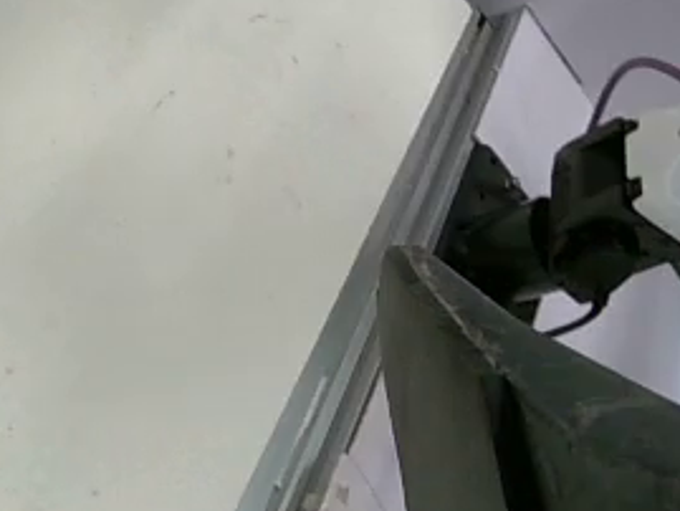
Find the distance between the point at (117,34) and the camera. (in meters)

Roughly 0.507 m

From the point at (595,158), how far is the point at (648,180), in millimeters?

Roughly 44 mm

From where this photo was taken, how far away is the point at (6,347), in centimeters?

Roughly 41.2 cm

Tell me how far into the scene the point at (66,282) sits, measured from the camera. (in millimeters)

Roughly 444 mm

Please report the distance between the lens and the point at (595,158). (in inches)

Roughly 24.1 in

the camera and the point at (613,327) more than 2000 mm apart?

No

